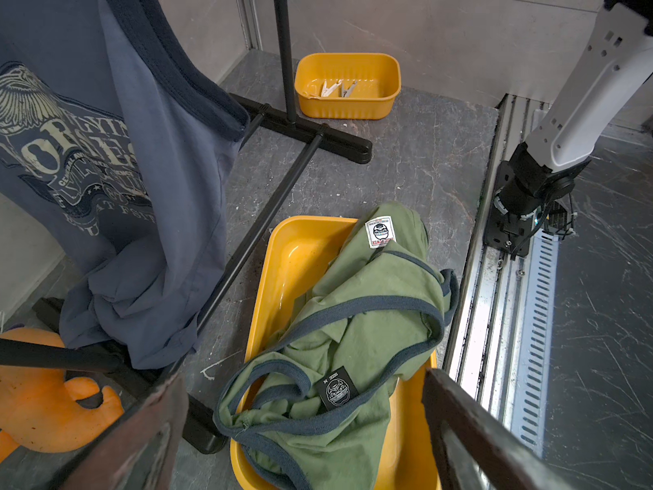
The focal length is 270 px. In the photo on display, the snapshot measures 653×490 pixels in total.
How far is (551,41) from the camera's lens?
1.975ft

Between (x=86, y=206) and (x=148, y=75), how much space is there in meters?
0.248

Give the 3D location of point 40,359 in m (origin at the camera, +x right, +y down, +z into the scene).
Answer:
(-0.314, 0.118, 0.278)

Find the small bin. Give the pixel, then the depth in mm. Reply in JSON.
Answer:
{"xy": [347, 106], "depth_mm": 629}

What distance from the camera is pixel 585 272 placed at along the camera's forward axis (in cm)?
51.1

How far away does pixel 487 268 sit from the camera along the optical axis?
0.512 metres

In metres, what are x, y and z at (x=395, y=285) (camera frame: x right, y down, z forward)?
(0.081, 0.045, 0.344)

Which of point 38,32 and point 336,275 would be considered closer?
point 38,32

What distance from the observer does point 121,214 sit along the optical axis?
1.243ft

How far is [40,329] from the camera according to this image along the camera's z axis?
39.7cm

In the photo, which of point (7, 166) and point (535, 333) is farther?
point (535, 333)

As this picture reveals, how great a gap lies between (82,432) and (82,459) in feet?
1.483

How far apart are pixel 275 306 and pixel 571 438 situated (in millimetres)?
438

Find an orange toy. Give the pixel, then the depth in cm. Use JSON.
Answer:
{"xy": [34, 407], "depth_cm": 34.0}

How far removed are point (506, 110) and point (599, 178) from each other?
0.752 feet

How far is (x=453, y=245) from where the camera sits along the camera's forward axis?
531mm

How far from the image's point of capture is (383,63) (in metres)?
0.688

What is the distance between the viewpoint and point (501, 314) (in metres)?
0.478

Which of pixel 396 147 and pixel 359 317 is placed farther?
pixel 396 147
